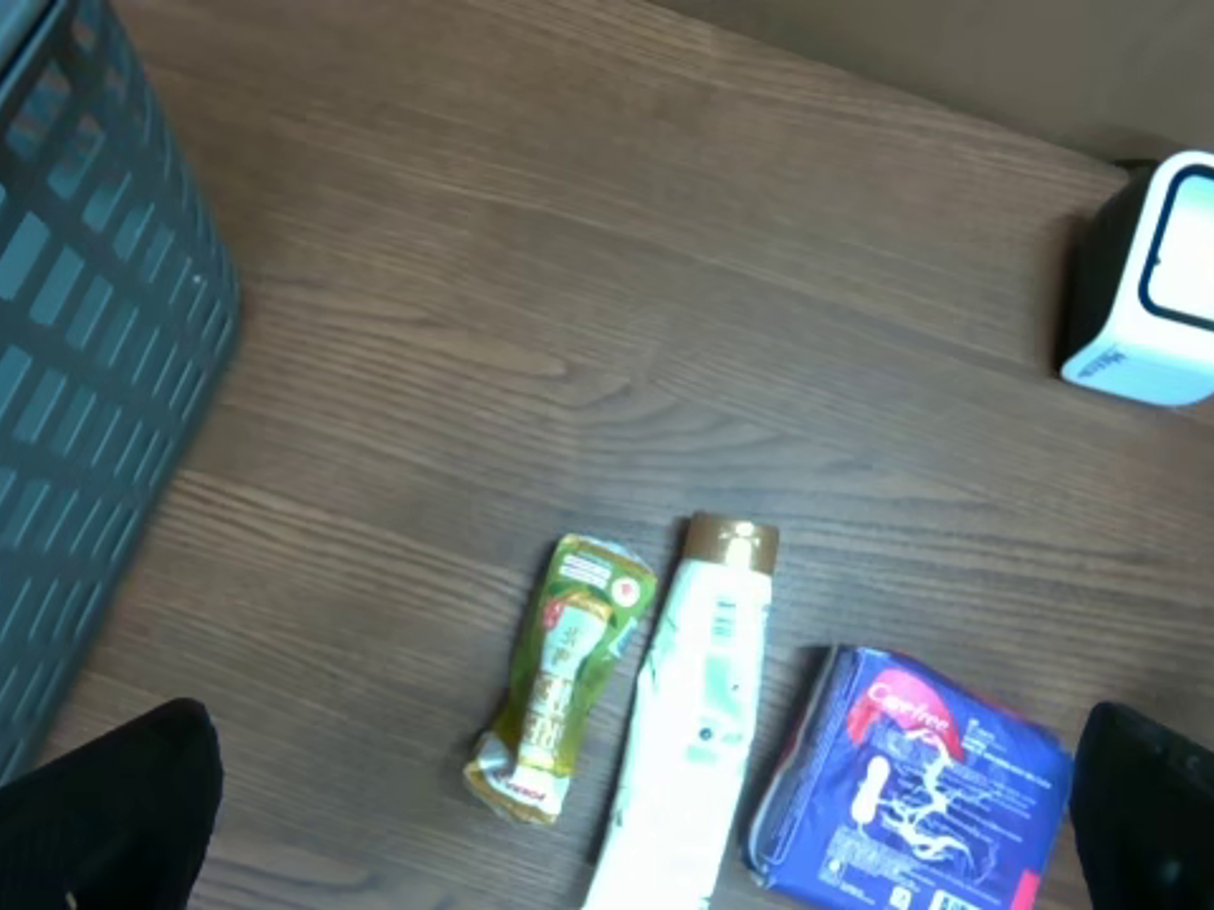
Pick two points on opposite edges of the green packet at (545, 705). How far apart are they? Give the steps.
Real span ≈ 13.7 cm
Edges: (498, 813), (616, 545)
Span in the image = √((616 - 498)² + (813 - 545)²) = 293 px
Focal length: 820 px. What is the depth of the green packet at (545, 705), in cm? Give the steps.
Depth = focal length × real span / span in the image = 820 × 13.7 / 293 = 38.3 cm
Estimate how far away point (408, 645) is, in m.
0.430
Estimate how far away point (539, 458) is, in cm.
45.9
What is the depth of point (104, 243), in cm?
28.2
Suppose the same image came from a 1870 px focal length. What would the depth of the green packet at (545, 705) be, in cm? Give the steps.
Depth = focal length × real span / span in the image = 1870 × 13.7 / 293 = 87.4 cm
